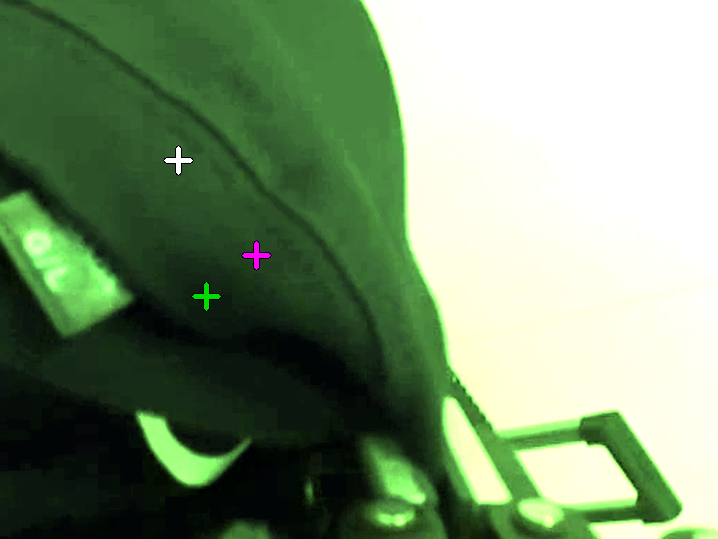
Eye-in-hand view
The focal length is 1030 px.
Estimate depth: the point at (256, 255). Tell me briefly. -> The camera depth at the point at (256, 255) is 12.1 cm.
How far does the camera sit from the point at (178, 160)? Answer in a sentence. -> The camera is separated from the point at (178, 160) by 11.8 cm.
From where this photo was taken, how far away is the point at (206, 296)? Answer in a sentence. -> The point at (206, 296) has a depth from the camera of 12.4 cm.
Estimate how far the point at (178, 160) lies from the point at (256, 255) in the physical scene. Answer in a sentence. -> The point at (256, 255) and the point at (178, 160) are 1.4 cm apart.
